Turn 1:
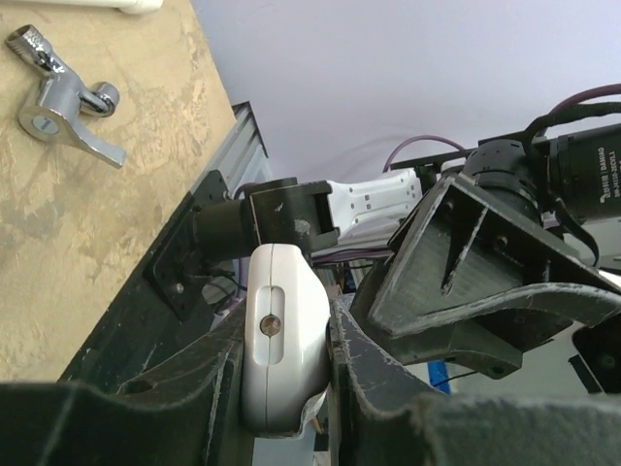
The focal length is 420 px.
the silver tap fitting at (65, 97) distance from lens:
10.9 inches
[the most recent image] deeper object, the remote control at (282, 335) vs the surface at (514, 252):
The surface at (514, 252)
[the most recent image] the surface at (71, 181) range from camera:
11.9 inches
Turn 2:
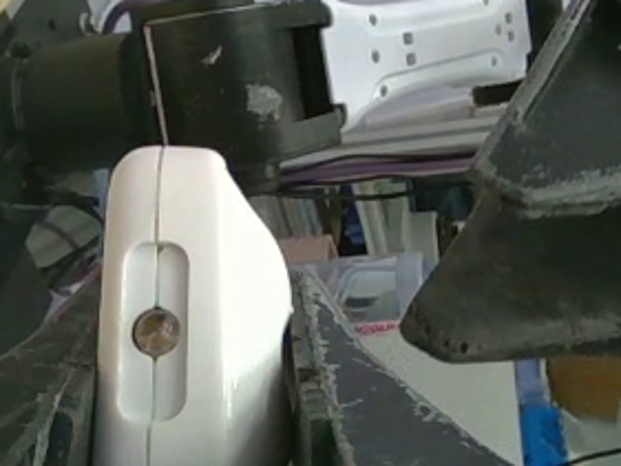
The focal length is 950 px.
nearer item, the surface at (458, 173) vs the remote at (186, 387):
The remote at (186, 387)
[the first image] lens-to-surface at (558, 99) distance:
25.1 inches
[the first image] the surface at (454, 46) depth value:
23.5 inches
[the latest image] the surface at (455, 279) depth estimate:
7.8 inches
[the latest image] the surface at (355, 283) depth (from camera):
26.8 inches
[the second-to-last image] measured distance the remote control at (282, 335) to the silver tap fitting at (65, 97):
10.3 inches
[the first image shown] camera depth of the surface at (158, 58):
17.5 inches
